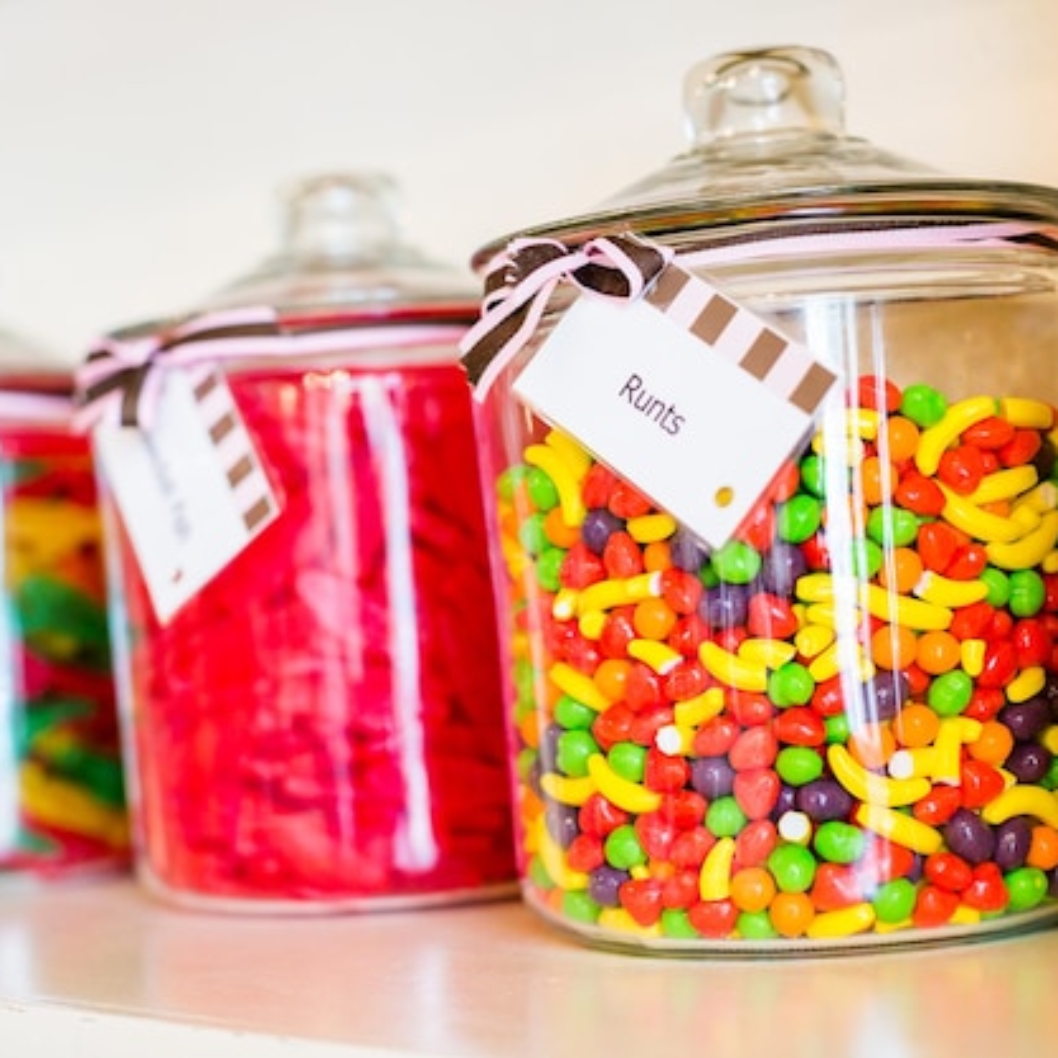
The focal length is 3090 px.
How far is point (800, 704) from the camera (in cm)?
74.2
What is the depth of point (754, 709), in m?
0.743
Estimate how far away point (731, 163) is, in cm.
79.0
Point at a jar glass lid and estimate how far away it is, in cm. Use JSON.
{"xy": [790, 168], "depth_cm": 77.9}
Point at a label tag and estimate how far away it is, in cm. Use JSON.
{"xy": [681, 397], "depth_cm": 74.3}
